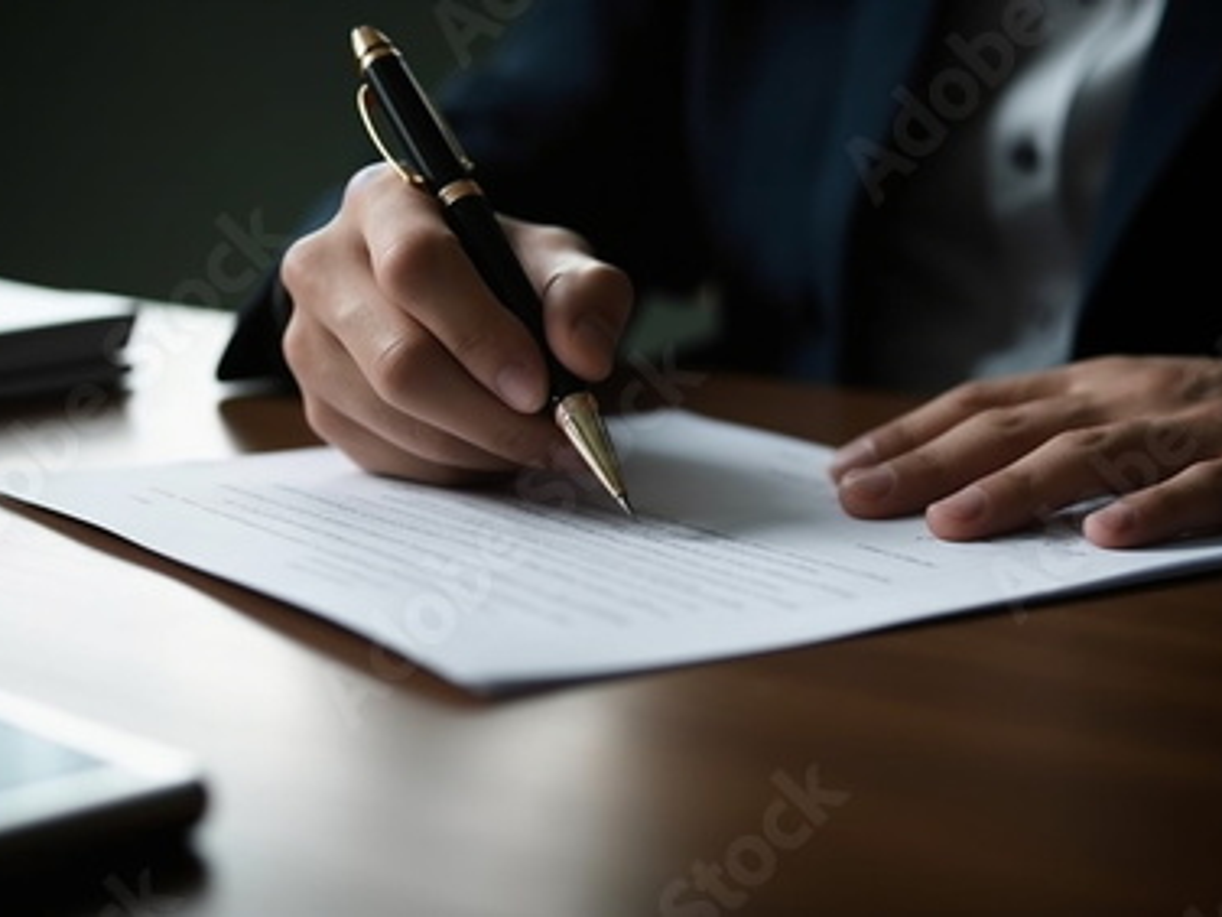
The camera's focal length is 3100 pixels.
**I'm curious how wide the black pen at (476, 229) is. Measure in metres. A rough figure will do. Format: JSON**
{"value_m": 0.01}

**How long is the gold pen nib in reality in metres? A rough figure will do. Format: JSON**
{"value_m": 0.03}

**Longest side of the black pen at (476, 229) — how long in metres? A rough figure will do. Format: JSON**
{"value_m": 0.14}

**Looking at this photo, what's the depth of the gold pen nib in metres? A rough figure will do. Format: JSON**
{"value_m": 0.75}

